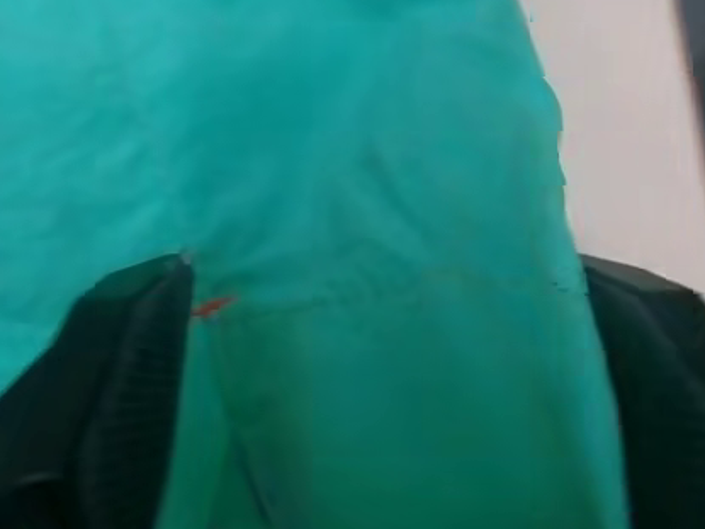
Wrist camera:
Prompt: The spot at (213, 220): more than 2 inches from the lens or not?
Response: yes

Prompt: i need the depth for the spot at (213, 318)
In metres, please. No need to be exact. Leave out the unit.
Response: 0.10

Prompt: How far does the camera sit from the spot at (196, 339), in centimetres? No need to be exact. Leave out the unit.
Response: 10

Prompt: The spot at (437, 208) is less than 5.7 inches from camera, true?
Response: yes

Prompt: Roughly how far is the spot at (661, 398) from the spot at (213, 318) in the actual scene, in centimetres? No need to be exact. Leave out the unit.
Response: 6

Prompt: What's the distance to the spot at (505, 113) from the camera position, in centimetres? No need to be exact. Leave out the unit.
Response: 9

